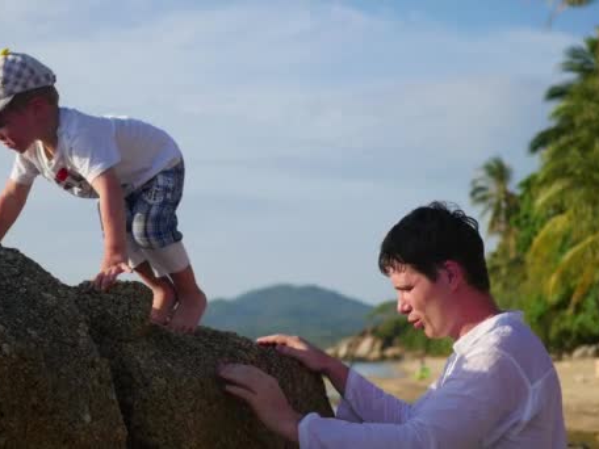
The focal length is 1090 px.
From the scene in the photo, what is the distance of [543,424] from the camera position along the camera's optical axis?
3.32 meters

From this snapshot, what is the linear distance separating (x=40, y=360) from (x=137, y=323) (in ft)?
2.23

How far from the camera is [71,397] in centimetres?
314

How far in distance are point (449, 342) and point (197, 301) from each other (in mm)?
44980

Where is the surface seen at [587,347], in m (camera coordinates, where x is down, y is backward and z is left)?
(4.38, -39.17, -10.29)

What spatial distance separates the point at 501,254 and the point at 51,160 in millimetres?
52989

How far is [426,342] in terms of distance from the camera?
61618 mm

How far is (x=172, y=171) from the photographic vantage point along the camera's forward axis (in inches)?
200

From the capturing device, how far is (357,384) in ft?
13.8

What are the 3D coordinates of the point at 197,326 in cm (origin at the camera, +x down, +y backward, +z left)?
(43, -460, 43)

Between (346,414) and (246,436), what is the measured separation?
47cm

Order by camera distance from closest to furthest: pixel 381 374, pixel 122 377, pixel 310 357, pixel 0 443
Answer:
pixel 0 443 < pixel 122 377 < pixel 310 357 < pixel 381 374

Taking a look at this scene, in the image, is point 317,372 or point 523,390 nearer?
point 523,390

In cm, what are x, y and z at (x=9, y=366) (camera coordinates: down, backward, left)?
(39, -295, 79)

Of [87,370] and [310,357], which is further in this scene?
[310,357]

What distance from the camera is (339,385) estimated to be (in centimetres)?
433

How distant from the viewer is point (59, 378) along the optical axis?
10.2 feet

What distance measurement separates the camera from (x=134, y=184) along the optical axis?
5.02 meters

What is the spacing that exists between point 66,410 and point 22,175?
2294 millimetres

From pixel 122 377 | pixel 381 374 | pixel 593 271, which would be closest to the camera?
pixel 122 377

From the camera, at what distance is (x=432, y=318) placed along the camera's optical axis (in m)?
3.53

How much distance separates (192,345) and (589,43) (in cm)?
4046

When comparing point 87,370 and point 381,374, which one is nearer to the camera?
point 87,370
